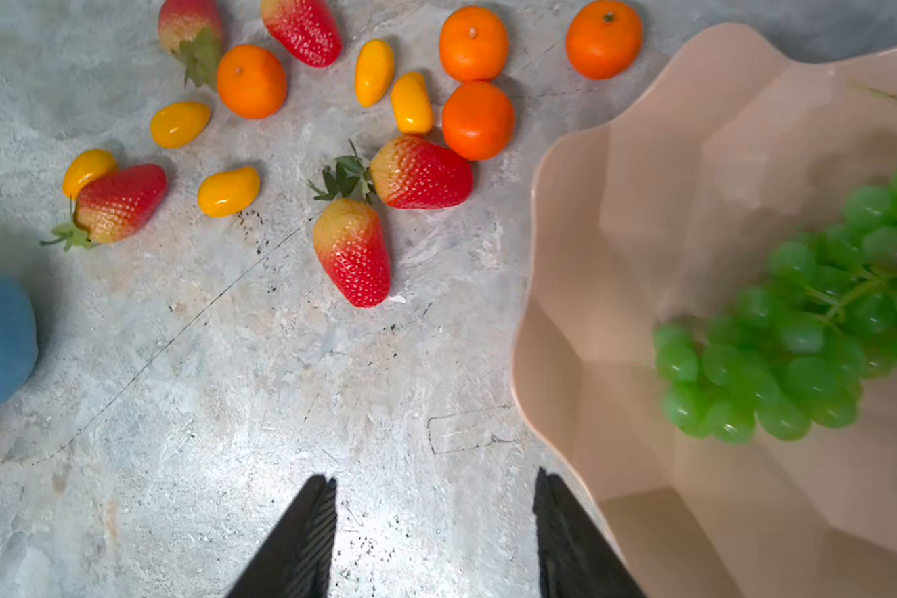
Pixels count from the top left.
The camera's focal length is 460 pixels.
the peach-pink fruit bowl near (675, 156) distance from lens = 24 cm.
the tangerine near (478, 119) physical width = 4 cm.
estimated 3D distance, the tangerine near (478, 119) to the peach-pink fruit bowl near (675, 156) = 11 cm.
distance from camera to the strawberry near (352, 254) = 26 cm.
